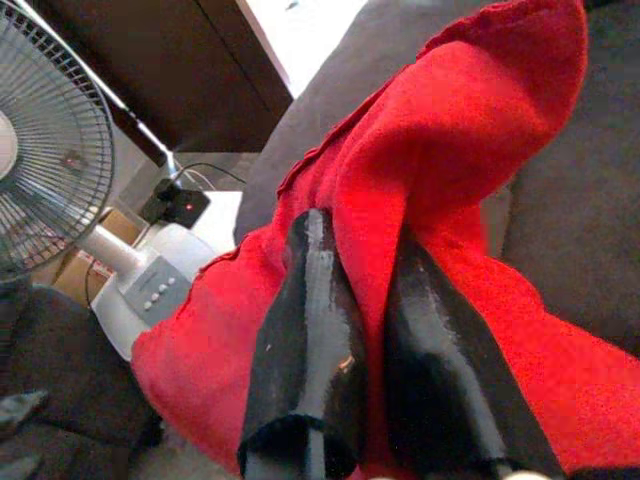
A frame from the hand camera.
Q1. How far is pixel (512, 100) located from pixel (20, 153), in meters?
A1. approx. 0.531 m

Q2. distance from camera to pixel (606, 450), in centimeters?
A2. approx. 6.9 cm

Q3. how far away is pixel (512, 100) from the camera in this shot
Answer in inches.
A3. approx. 3.0 in

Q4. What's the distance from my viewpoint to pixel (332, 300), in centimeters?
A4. approx. 6.0 cm

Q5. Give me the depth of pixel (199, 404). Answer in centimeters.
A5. approx. 11.2 cm

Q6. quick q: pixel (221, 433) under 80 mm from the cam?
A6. no

